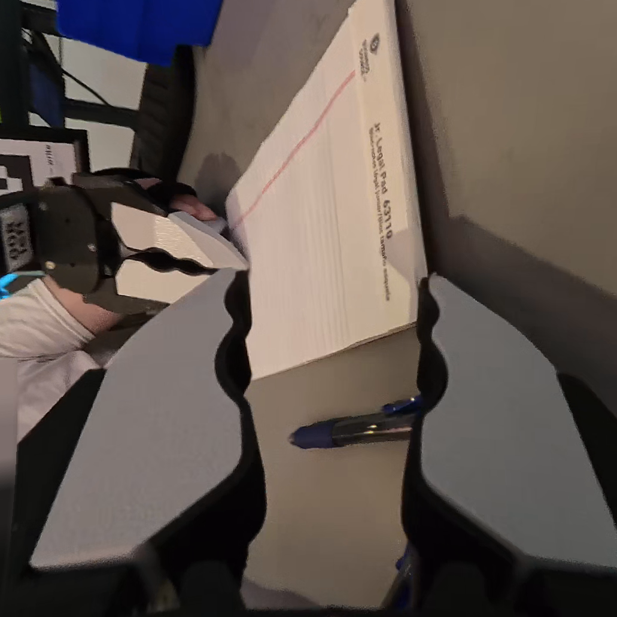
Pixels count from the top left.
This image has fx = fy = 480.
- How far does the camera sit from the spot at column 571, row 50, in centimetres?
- Around 11.2 centimetres.
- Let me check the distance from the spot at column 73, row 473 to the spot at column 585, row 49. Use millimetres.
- It's about 135 millimetres.
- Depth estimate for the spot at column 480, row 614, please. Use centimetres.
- About 5.0 centimetres.
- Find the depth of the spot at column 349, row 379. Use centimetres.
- Looks like 20.8 centimetres.
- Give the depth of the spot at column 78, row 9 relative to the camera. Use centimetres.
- 32.2 centimetres from the camera.
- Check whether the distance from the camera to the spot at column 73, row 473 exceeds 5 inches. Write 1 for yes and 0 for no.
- 0
